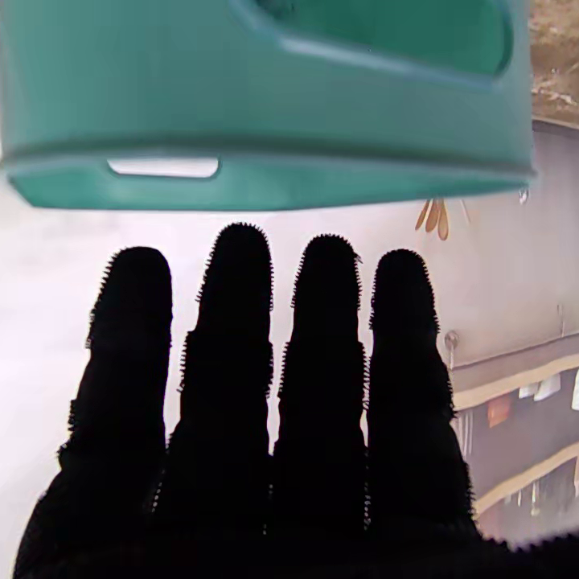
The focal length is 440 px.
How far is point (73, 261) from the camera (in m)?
0.42
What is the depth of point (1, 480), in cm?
40.8
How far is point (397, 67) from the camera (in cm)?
10.0
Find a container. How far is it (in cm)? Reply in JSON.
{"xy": [260, 97], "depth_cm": 8.4}
